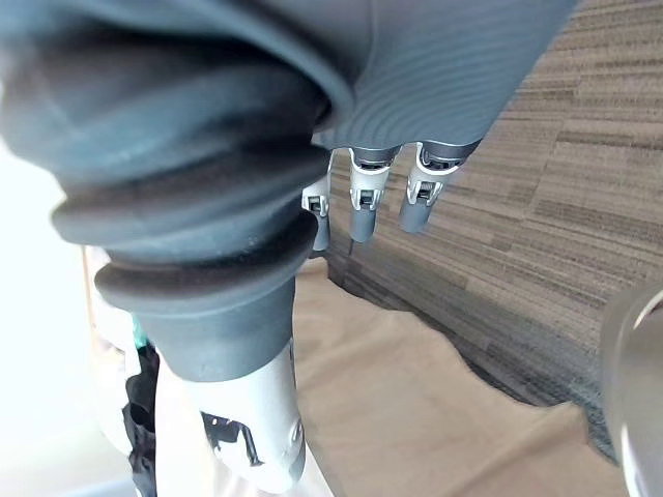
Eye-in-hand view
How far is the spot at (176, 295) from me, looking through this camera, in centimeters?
5.6cm
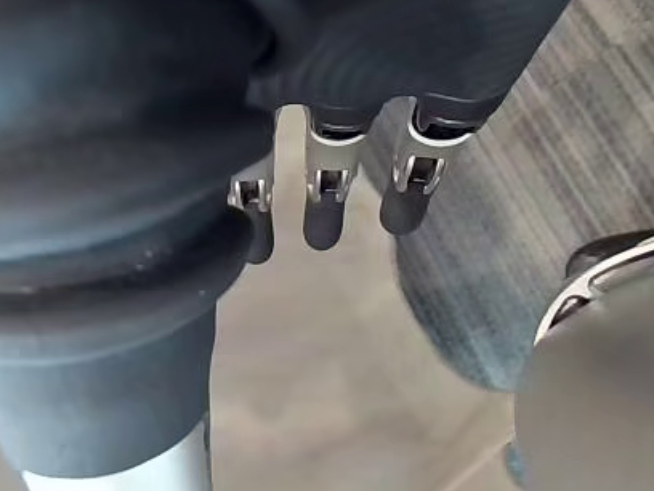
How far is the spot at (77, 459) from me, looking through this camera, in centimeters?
5.9cm
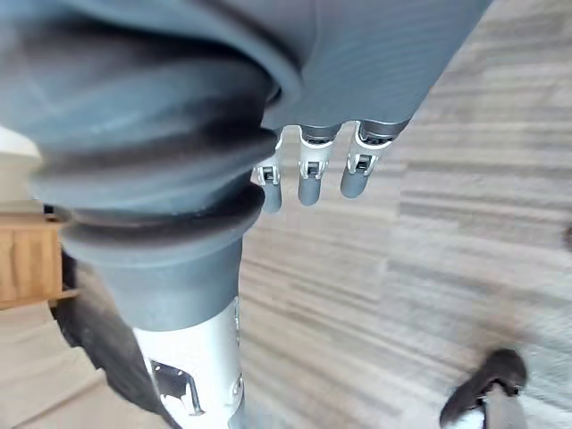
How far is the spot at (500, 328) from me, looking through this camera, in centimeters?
47.0cm
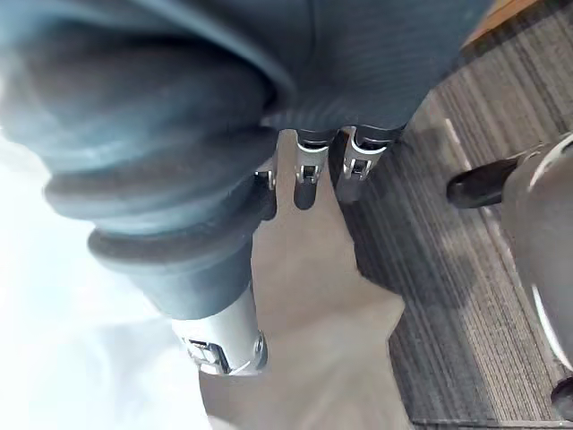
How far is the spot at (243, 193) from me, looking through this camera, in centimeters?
6.2cm
